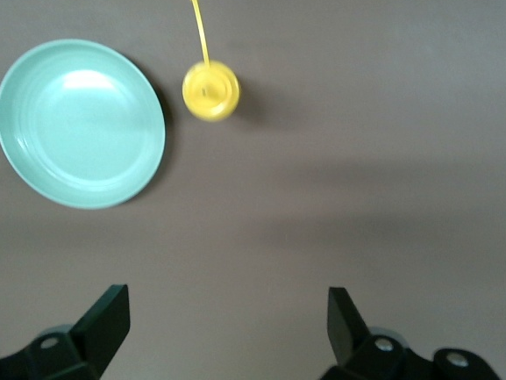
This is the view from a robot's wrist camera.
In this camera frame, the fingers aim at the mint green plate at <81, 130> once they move up.
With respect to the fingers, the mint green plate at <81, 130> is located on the left.
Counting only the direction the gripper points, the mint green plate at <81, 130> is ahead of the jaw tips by 27.1 cm.
